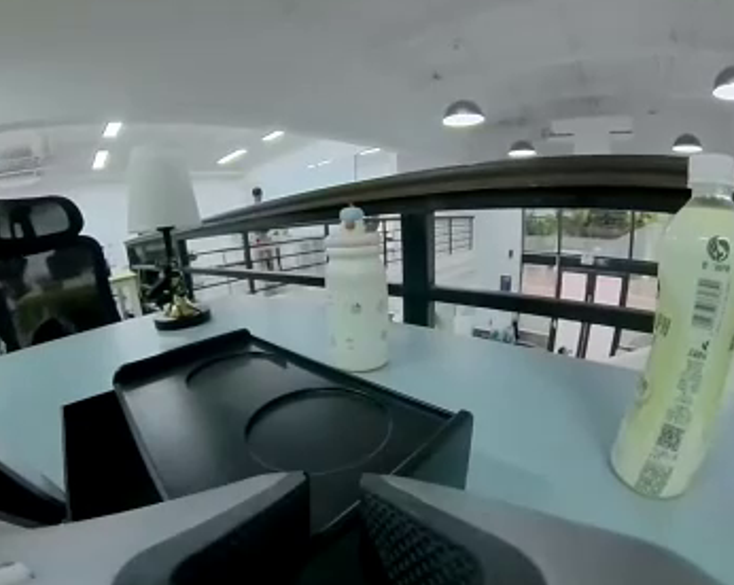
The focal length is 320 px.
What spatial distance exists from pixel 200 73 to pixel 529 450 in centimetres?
369.9

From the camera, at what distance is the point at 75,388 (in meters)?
0.345

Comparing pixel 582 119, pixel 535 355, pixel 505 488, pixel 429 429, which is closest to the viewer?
pixel 429 429

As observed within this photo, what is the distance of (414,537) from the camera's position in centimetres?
7.1

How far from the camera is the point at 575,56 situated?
3377 millimetres

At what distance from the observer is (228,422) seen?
173mm

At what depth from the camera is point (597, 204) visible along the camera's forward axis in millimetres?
432

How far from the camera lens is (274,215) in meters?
0.913

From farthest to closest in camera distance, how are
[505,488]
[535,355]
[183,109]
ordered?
[183,109], [535,355], [505,488]

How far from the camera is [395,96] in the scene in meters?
4.418

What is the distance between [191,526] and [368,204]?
0.676 m

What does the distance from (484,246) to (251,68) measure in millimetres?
4770

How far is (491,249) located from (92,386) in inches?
245.24

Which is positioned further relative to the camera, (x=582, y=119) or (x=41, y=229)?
(x=582, y=119)

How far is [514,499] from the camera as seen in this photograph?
0.617 feet

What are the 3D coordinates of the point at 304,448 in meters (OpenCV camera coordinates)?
(-0.031, 0.081, 0.153)

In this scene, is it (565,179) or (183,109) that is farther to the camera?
(183,109)

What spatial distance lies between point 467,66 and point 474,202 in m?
4.655

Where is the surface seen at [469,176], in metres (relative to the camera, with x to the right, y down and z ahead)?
(0.177, -0.197, 0.531)

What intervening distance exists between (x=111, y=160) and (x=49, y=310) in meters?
4.318

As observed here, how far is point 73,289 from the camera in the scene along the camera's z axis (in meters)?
0.809

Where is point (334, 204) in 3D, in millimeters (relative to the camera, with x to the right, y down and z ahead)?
(-75, -208, 742)

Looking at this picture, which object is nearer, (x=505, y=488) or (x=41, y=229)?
(x=505, y=488)
